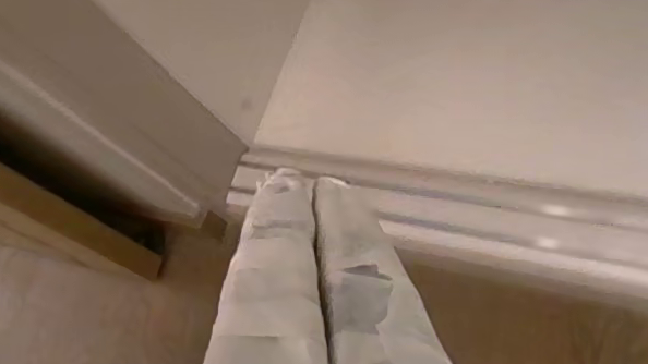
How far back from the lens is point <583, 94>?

~34.5 inches

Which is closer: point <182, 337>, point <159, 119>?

point <159, 119>

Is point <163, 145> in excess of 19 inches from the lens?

yes

